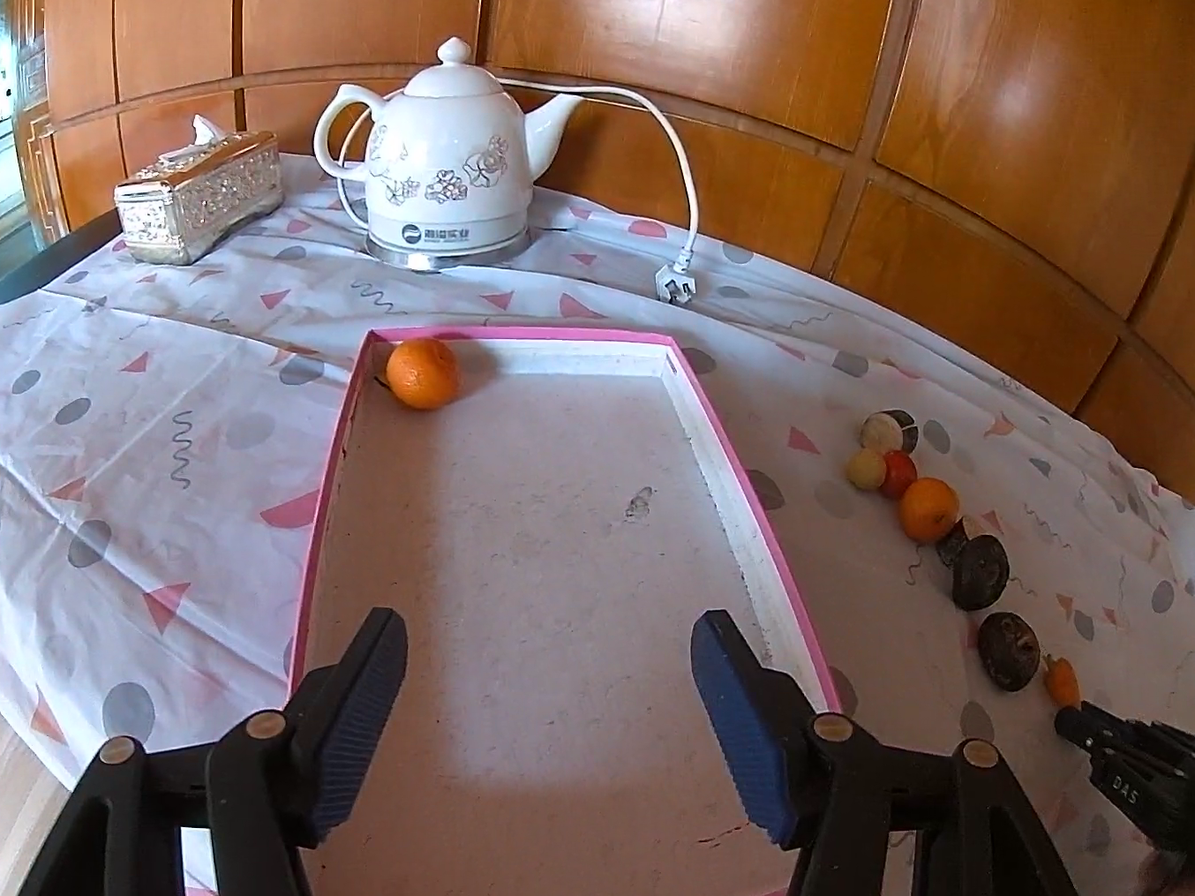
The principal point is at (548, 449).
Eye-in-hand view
Question: pos of the white electric kettle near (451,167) relative to cam, x right, y down, z forward, in cm
Answer: (-7.3, -23.5, 36.5)

